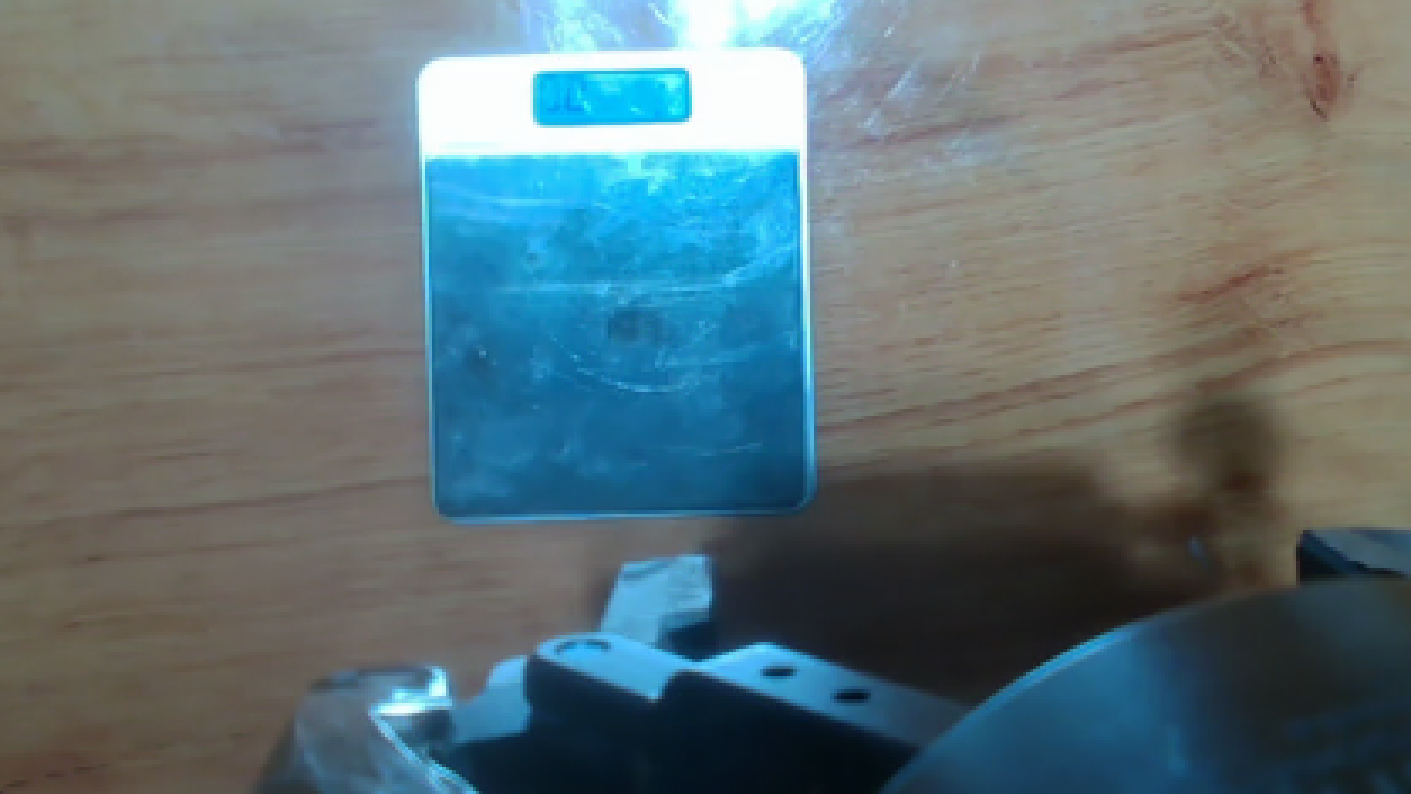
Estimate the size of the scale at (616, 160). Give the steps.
Physical span ≈ 12.5 cm
Edge pixels: (610, 57), (623, 516)
Span in the image = √((623 - 610)² + (516 - 57)²) = 459 px
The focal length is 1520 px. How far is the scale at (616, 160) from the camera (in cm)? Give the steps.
Depth = focal length × physical span / span in the image = 1520 × 12.5 / 459 = 41.4 cm
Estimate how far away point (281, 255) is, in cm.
42.6
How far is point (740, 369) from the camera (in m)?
0.416
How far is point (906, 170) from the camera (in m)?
0.425
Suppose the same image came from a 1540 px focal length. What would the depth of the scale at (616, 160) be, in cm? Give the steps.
Depth = focal length × physical span / span in the image = 1540 × 12.5 / 459 = 41.9 cm
